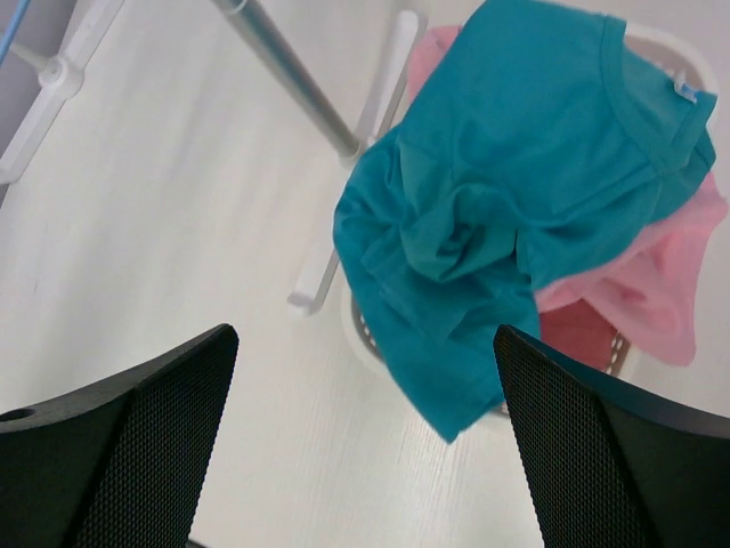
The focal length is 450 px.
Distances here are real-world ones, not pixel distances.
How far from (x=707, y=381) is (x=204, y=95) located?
0.652 metres

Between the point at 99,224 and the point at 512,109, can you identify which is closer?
the point at 512,109

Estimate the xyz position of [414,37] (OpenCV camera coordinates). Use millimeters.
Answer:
(50, -271, 499)

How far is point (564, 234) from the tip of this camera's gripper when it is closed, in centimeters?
18.5

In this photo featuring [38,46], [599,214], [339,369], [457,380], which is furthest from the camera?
[38,46]

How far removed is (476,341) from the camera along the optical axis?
337 millimetres

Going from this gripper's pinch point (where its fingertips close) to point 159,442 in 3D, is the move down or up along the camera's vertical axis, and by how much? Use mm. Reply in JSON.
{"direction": "down", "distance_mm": 19}

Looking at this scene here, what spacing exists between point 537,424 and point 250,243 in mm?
466

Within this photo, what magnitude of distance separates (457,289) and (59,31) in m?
0.805

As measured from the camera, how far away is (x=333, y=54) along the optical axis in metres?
0.553

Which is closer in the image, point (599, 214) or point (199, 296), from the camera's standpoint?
point (599, 214)

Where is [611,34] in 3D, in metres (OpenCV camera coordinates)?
(0.156, -0.157, 0.285)

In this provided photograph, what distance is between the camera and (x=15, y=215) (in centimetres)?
65.9

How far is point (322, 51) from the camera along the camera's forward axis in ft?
1.834

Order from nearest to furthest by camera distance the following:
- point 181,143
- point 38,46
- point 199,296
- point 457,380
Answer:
point 457,380 → point 199,296 → point 181,143 → point 38,46

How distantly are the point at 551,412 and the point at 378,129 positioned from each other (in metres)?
0.433

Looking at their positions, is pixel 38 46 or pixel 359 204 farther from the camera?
pixel 38 46

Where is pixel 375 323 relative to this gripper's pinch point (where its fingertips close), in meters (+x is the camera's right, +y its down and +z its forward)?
(0.006, 0.022, 0.232)

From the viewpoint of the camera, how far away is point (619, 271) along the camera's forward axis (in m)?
0.324

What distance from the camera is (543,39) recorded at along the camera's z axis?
0.287 m

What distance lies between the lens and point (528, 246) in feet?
0.952

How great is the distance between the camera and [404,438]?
0.443m

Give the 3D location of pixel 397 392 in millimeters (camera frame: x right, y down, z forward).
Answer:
(28, 116, 453)

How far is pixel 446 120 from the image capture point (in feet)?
0.982

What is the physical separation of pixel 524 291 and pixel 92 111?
0.669 metres

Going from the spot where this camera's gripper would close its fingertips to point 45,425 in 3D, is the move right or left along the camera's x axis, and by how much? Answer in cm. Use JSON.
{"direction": "left", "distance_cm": 4.8}

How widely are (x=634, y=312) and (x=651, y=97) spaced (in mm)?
148
